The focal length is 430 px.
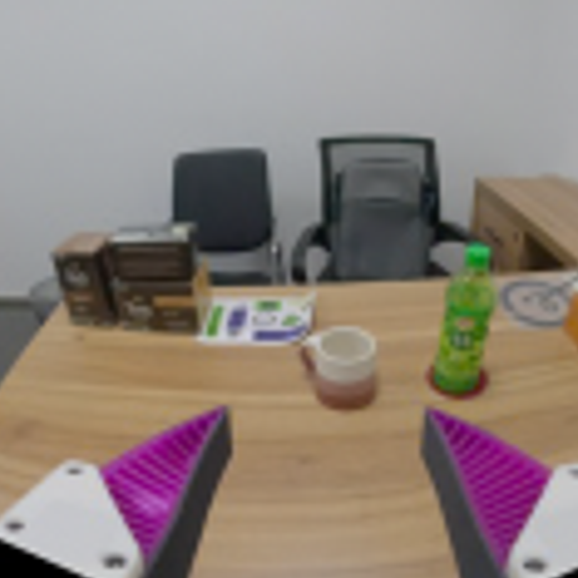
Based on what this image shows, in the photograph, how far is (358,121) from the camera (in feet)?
5.679

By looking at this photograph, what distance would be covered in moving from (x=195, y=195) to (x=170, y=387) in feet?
3.687

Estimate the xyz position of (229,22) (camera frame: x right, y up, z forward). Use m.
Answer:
(-0.268, 1.091, 1.532)

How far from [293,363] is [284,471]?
0.198 m

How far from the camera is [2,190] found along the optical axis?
6.208 feet

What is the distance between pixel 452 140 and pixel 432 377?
1.528m

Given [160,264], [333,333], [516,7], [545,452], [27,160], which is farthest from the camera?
[27,160]

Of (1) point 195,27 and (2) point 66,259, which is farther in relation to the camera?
(1) point 195,27

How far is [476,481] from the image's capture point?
9.9cm

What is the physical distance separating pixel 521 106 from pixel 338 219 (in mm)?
1142

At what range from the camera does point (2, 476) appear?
41.9 centimetres

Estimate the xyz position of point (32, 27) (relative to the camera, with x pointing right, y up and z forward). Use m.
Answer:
(-1.273, 1.190, 1.488)

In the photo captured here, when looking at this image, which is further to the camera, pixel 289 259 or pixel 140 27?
pixel 289 259

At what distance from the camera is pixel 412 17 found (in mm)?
1496

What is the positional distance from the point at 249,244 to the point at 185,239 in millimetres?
994

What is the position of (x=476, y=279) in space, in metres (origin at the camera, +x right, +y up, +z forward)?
(0.217, 0.008, 0.469)

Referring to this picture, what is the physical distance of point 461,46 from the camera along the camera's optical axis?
1547 millimetres

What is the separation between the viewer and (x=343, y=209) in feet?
4.363

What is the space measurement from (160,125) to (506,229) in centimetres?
146.5

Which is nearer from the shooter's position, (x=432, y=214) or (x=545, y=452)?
(x=545, y=452)

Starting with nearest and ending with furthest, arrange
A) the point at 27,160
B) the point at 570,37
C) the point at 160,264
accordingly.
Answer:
1. the point at 160,264
2. the point at 570,37
3. the point at 27,160

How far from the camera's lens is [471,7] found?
57.09 inches

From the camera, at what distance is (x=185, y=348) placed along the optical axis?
2.207 ft
